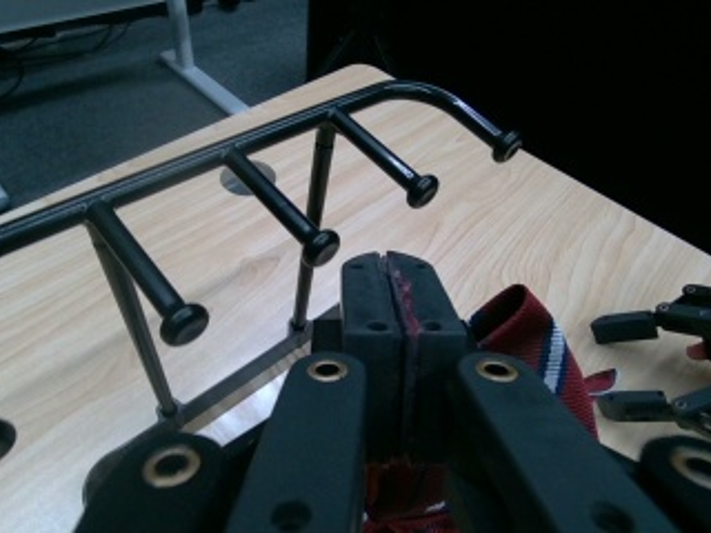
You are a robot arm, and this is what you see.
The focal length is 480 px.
> Is the spot at pixel 467,283 nearer to the point the photo was taken from than the spot at pixel 418,438?
(A) Yes
(B) No
(B)
> Work out how far the spot at pixel 521,387 is from the camera's viewpoint.
(A) 69 mm
(B) 36 mm
(A)
> Distance of the spot at pixel 505,423 from the lens?
(A) 113 mm
(B) 62 mm
(B)
> depth of the spot at pixel 287,272
(A) 677 mm
(B) 1256 mm
(C) 365 mm
(C)
> Need depth of the spot at pixel 198,280 from the camera.
(A) 199 mm
(B) 348 mm
(C) 114 mm
(B)
> What is the true 3D distance from the spot at pixel 505,423 to the spot at pixel 418,438?
(A) 50 mm
(B) 26 mm
(C) 13 mm
(B)
> i need the depth for the spot at pixel 161,349
(A) 309 mm
(B) 158 mm
(A)
